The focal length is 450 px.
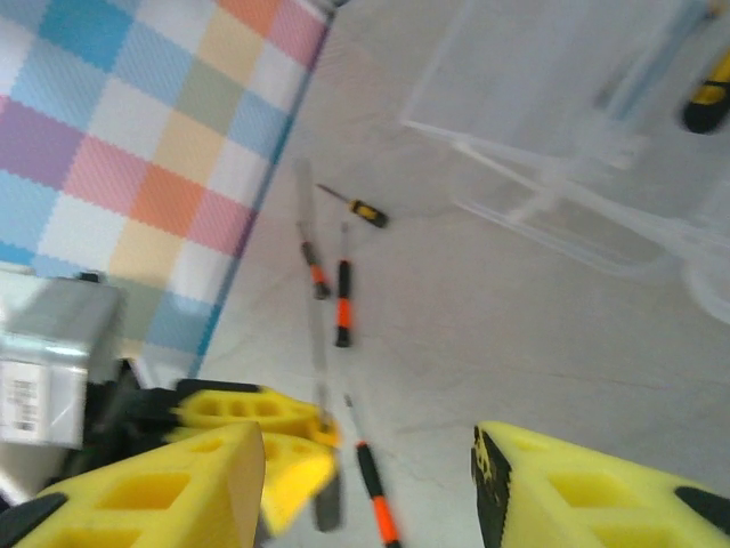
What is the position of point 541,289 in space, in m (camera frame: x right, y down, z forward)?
(0.122, 0.009, 0.301)

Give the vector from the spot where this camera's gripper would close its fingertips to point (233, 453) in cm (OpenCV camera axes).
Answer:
(-2.3, -0.5, -1.8)

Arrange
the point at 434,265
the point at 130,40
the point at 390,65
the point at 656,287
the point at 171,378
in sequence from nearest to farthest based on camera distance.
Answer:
1. the point at 656,287
2. the point at 434,265
3. the point at 390,65
4. the point at 130,40
5. the point at 171,378

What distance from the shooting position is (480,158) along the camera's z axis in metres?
0.22

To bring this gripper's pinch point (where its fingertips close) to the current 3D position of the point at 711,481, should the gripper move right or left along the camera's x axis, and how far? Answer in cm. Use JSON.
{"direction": "right", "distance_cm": 16.2}

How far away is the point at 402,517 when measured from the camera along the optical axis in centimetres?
32.5

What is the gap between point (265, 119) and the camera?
747 mm

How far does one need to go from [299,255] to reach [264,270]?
8.5 centimetres

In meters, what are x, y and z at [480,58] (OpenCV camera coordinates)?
(0.115, -0.205, 0.422)

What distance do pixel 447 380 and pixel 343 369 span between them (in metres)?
0.12

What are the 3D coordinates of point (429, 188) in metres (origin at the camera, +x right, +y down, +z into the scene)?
(0.065, -0.081, 0.418)

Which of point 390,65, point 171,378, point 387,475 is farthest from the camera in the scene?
point 171,378

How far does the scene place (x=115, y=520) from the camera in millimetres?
57

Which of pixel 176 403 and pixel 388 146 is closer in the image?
pixel 176 403

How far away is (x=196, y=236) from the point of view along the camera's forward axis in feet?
2.34

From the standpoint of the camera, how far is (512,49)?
39.4 cm

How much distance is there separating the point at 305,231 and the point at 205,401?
394mm

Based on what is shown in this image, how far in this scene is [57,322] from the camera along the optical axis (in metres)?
0.13

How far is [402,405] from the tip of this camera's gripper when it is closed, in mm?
279

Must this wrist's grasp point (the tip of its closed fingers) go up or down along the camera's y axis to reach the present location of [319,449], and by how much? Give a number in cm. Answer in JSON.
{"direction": "down", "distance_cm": 3.7}

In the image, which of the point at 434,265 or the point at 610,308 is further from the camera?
the point at 434,265

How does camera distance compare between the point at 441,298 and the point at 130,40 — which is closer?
the point at 441,298

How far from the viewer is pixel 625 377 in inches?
9.68

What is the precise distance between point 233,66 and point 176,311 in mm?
397

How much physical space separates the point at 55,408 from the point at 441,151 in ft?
1.21

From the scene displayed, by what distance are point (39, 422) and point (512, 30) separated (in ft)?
1.46

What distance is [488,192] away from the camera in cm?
36.3
